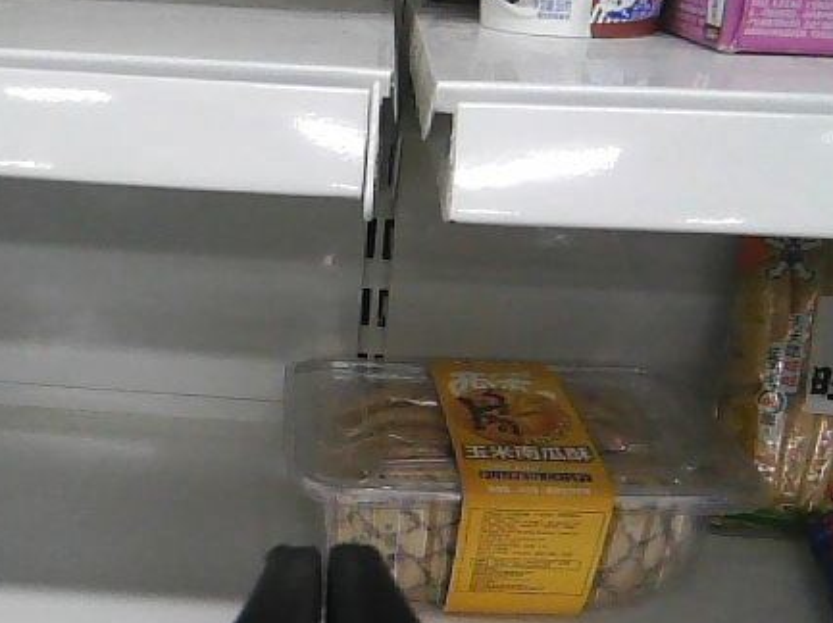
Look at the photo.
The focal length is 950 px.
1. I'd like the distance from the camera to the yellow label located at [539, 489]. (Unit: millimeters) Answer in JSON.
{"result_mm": 454}
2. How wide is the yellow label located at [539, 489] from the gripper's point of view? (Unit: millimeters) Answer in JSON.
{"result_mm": 72}
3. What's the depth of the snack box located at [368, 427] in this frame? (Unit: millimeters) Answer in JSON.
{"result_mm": 514}
